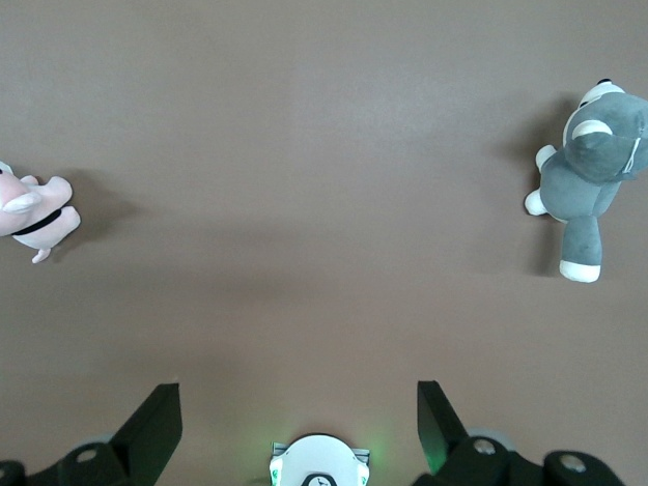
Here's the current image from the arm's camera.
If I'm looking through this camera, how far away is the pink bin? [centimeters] no pink bin in this image
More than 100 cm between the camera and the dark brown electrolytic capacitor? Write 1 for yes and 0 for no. dark brown electrolytic capacitor not visible
Find the grey-and-white husky plush. Give the pixel, then the depth in centimeters. (588, 168), 53.0 cm
Give me the range from the camera to the spot at (506, 364). [centimeters] roughly 71.6 cm
